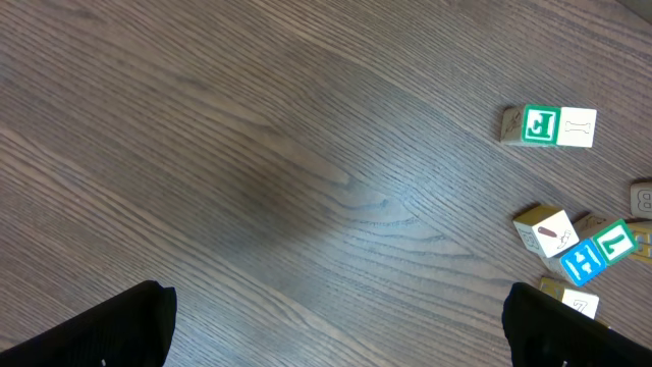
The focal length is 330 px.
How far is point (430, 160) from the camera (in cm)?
29.6
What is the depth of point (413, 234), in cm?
29.9
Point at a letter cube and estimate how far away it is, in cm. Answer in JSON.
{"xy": [581, 264], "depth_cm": 27.0}
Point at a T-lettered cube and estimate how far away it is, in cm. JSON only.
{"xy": [544, 225], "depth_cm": 27.0}
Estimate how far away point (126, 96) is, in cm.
28.6
